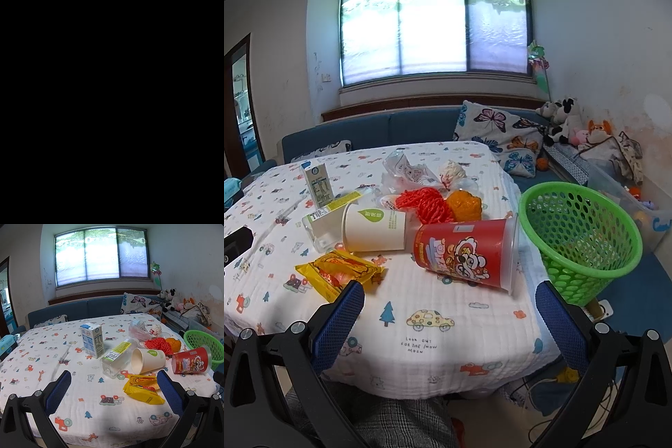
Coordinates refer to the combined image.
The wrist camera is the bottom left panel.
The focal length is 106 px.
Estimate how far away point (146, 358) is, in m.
0.248
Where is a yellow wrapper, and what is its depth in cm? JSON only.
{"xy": [143, 390], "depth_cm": 19.4}
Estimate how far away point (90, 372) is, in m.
0.304
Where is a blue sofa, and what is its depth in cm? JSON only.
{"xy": [82, 310], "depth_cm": 140.0}
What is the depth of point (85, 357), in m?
0.362
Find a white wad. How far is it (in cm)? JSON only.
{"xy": [156, 329], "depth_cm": 41.9}
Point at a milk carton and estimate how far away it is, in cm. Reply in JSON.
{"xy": [93, 340], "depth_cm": 32.1}
